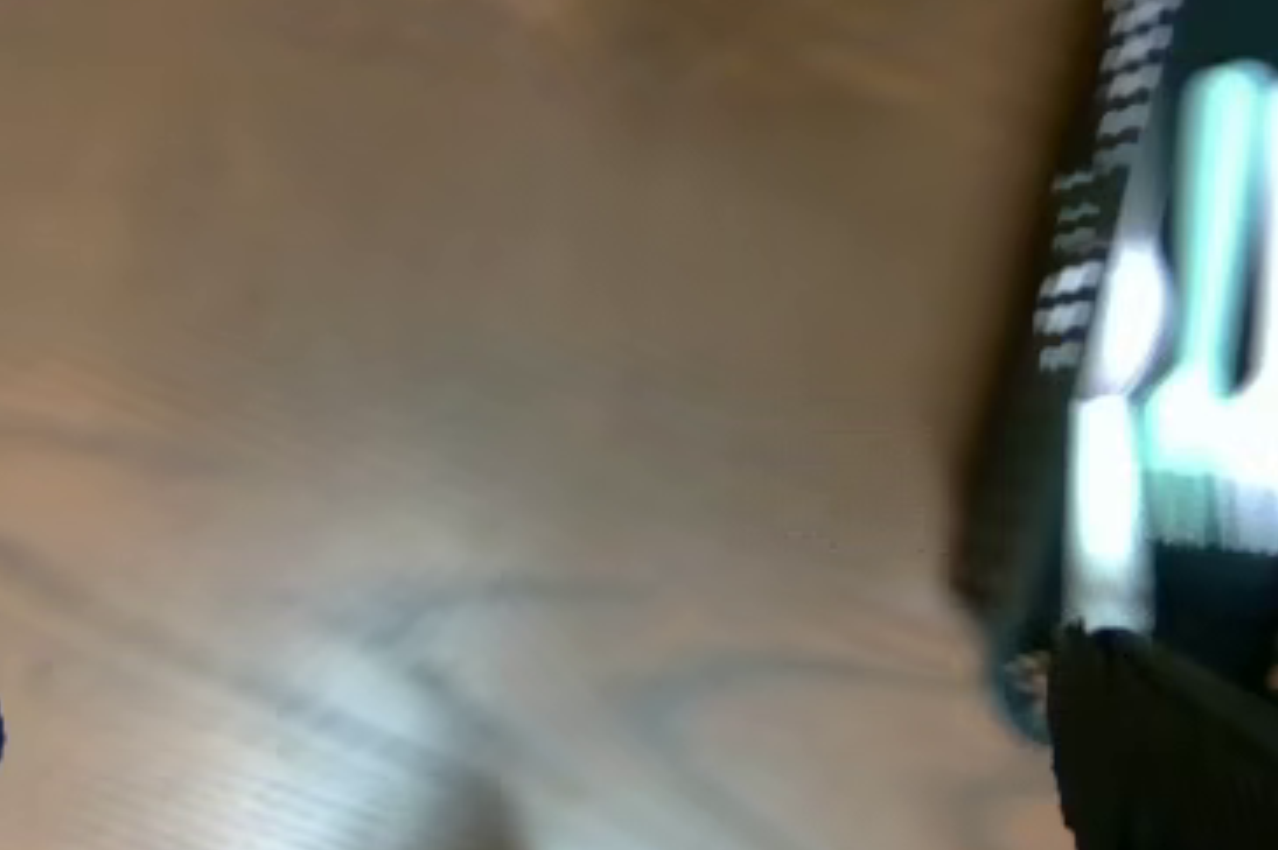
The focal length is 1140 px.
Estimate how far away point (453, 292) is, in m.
0.399
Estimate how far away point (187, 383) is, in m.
0.404
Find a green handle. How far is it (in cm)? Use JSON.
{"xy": [1220, 113], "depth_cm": 37.9}
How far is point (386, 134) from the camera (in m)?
0.403
